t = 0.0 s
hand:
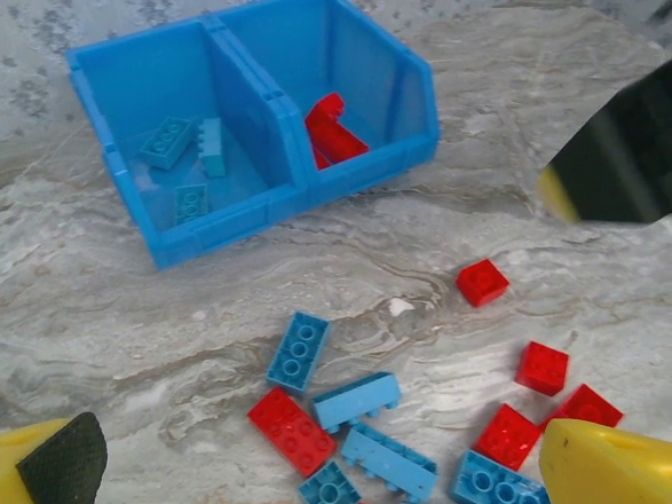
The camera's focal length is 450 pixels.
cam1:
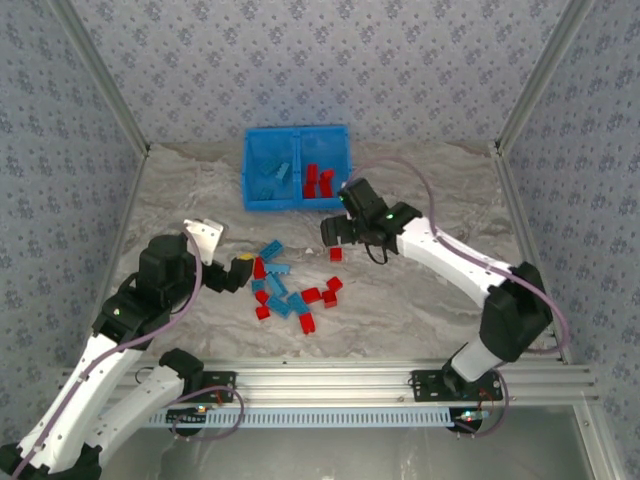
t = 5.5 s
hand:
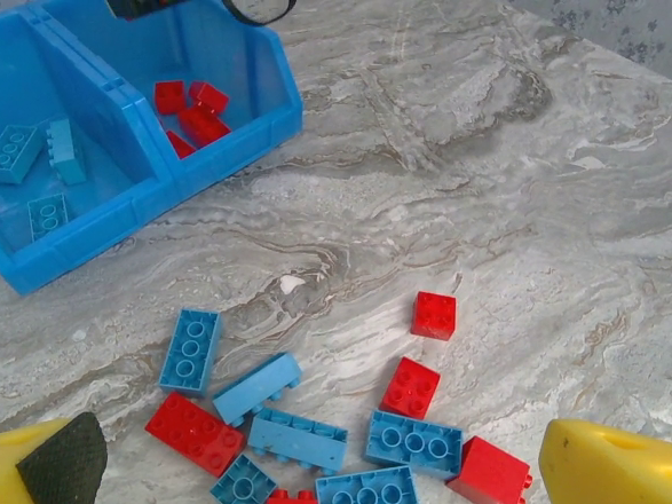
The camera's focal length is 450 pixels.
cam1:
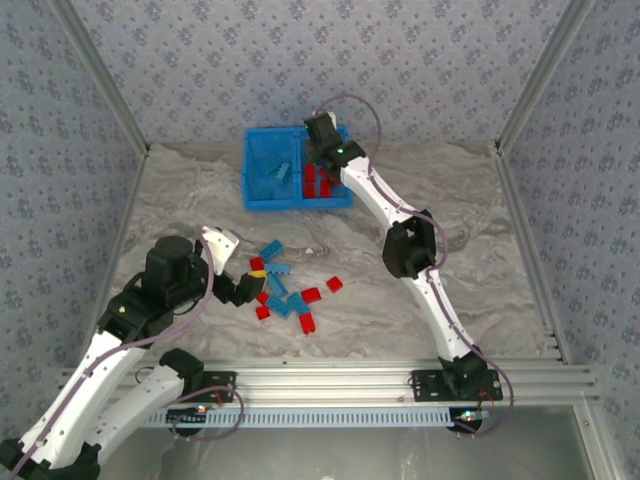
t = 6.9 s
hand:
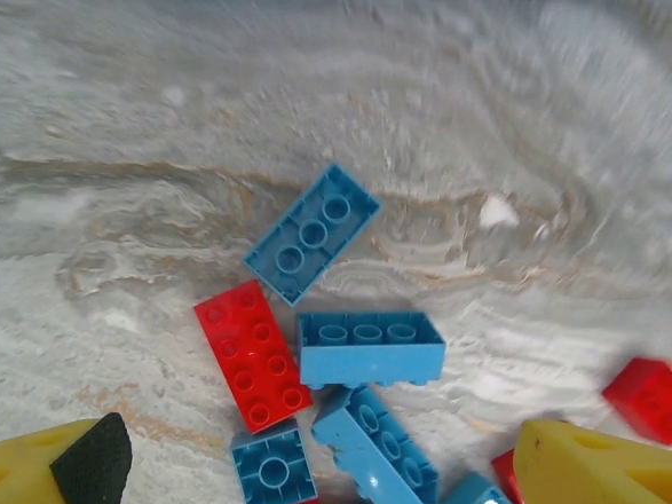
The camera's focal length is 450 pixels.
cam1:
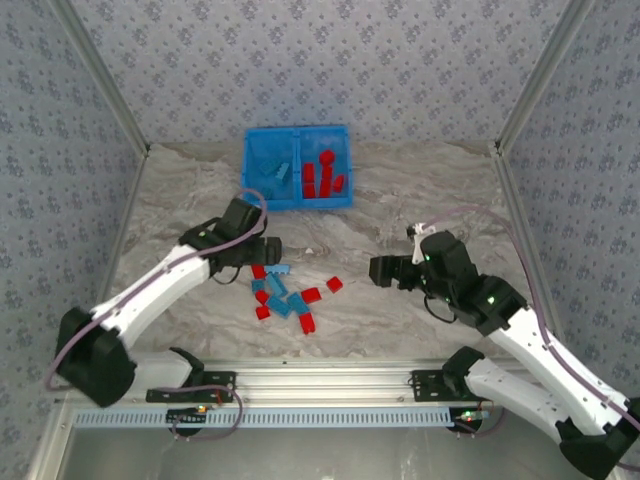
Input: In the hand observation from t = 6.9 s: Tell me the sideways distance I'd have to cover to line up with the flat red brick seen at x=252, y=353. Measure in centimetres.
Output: 2.9 centimeters left.
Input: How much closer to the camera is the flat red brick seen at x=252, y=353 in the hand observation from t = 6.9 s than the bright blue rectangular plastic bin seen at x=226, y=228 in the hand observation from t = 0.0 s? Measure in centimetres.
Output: 20.0 centimeters.
